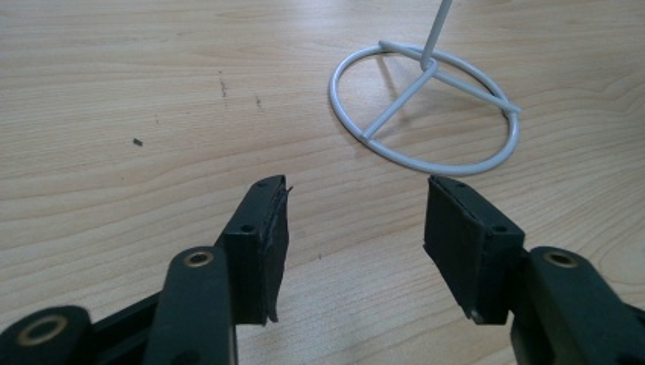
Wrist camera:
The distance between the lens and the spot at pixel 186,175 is 0.18 m.
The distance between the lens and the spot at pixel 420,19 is 0.32 m.
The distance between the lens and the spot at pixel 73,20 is 0.25 m.
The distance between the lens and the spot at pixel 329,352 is 0.13 m.
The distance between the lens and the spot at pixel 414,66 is 0.27 m.
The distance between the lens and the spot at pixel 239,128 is 0.20 m.
